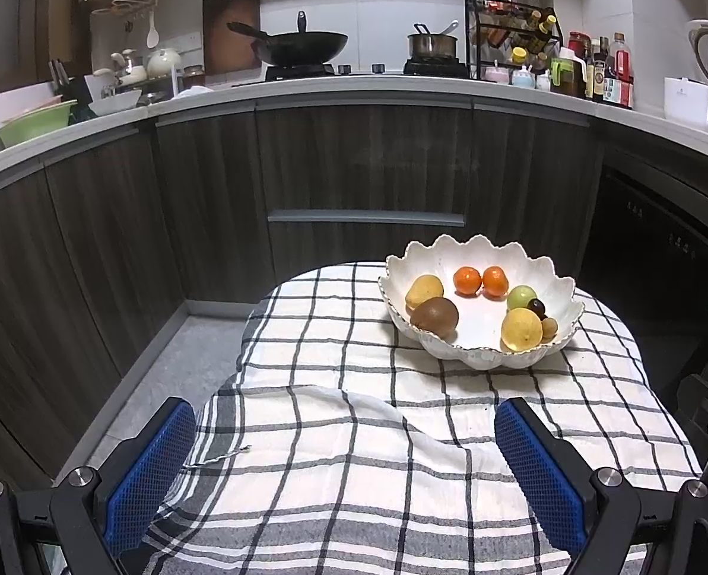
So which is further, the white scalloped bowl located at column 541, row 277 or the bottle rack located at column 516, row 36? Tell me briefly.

the bottle rack

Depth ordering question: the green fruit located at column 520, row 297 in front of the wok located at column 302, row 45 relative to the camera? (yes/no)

Yes.

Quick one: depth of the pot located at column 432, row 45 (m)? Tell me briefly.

Estimated at 0.963 m.

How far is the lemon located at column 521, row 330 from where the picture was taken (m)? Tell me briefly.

About 0.412 m from the camera.

